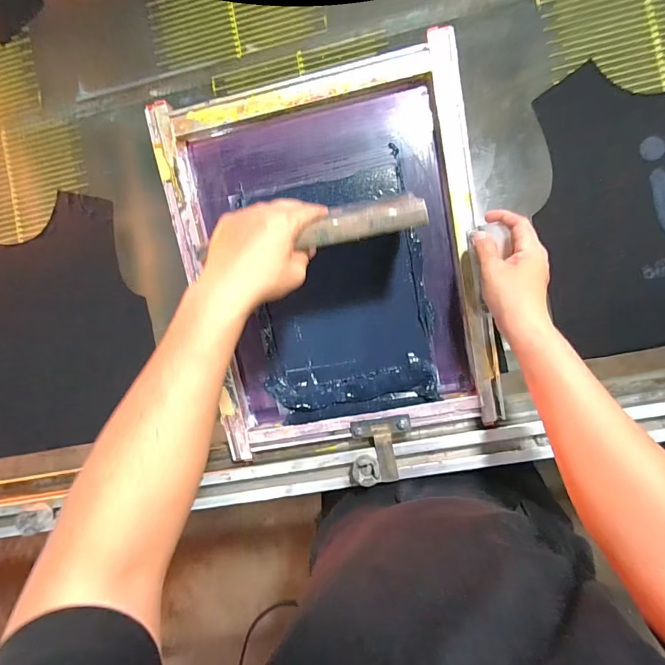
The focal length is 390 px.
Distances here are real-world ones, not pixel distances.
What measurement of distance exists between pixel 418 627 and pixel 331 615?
66 millimetres

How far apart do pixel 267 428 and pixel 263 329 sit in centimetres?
14.8

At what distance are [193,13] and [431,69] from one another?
429 millimetres

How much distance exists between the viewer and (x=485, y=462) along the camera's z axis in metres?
0.546

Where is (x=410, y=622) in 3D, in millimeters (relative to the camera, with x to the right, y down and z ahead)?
(54, 201, 267)

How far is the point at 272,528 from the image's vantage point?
139.3 centimetres

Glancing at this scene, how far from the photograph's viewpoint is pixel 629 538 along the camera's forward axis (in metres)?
0.300

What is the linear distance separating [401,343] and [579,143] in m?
0.382

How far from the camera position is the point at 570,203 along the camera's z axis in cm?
55.9

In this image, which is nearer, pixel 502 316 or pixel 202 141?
pixel 502 316

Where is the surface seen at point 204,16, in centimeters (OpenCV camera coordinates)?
(-20.7, -51.2, 62.6)

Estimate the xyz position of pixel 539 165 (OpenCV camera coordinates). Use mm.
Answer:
(301, -243, 563)

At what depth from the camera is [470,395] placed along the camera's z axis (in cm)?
55.8

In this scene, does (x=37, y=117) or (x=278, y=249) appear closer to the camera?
(x=278, y=249)

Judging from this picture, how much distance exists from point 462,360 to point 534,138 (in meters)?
0.344

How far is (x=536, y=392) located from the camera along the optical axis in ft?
1.265

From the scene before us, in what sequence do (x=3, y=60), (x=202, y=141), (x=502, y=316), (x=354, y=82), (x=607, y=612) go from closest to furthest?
(x=607, y=612) < (x=502, y=316) < (x=354, y=82) < (x=202, y=141) < (x=3, y=60)

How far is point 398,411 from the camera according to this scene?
54.8cm

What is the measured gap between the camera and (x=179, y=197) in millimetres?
527

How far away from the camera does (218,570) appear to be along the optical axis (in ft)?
4.593

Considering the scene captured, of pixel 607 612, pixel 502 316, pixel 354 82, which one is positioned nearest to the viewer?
pixel 607 612

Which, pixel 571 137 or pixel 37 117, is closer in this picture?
pixel 571 137
